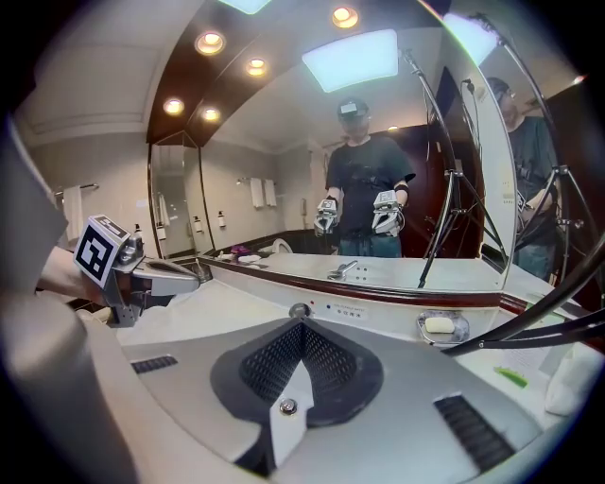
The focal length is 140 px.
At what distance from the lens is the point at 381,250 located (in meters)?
0.797

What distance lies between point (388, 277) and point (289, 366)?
610 mm

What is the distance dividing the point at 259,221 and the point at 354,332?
1732 millimetres

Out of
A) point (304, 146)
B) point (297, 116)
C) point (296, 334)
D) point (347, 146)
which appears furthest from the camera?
point (304, 146)

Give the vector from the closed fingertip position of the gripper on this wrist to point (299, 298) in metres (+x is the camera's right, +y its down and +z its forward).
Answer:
(-0.007, 0.113, 0.320)

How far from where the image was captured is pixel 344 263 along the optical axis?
0.823m

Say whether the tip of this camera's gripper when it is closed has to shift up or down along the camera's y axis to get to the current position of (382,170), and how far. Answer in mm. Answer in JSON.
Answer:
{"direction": "up", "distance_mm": 472}

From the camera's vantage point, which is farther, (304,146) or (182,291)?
(304,146)

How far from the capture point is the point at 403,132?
3.207 feet

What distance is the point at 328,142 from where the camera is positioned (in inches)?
67.91

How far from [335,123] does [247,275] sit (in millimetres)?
2063

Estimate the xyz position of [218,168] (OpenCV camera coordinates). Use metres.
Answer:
(-0.938, -0.840, 1.334)

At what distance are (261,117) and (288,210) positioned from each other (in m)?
1.267

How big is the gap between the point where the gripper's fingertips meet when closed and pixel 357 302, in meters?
0.271

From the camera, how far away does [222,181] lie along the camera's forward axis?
138.8 centimetres

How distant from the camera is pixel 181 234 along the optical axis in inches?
44.01

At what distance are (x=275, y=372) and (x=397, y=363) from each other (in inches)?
11.89

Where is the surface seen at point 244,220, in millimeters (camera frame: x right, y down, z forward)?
(-717, -289, 1640)

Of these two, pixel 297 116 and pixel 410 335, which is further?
pixel 297 116

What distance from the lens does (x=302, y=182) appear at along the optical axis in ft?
6.247

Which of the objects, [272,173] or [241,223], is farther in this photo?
[272,173]

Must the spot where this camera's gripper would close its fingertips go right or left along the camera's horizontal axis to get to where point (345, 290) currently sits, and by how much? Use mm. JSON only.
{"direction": "right", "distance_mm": 109}

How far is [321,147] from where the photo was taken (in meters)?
1.851

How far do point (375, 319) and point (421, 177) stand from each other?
3.678 feet

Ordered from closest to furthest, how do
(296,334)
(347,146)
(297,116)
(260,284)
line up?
(296,334)
(260,284)
(347,146)
(297,116)

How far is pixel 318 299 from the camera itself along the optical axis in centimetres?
38.7

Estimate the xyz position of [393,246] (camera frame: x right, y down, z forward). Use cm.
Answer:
(54.2, 1.0, 77.9)
